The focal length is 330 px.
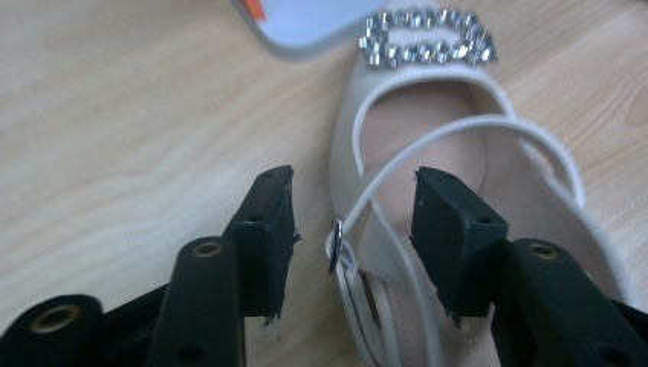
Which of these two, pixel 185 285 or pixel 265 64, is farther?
pixel 265 64

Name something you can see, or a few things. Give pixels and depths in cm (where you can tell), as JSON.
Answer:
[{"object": "rhinestone buckle", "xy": [408, 55], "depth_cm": 16.0}, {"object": "small metal strap buckle", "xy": [336, 246]}]

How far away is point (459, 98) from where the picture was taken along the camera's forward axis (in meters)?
0.18

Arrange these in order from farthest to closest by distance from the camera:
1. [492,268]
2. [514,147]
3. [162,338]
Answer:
1. [514,147]
2. [492,268]
3. [162,338]

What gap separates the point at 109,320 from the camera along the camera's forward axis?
0.06m

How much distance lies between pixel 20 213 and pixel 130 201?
5.3cm

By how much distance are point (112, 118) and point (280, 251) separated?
150 mm

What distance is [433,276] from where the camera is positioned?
0.09 m

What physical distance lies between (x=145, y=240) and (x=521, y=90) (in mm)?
213

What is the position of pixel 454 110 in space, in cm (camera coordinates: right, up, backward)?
(7.1, 4.0, -18.1)

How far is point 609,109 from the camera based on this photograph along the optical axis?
0.18 metres

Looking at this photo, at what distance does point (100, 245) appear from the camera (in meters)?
0.16

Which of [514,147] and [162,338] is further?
[514,147]

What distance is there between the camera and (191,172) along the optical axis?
0.17 metres

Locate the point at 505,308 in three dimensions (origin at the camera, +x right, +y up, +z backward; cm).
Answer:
(3.9, -2.7, -7.0)

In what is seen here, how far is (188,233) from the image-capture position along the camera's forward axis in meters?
0.16

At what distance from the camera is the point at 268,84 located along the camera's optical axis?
0.19 meters

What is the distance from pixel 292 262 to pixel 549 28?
20.6cm
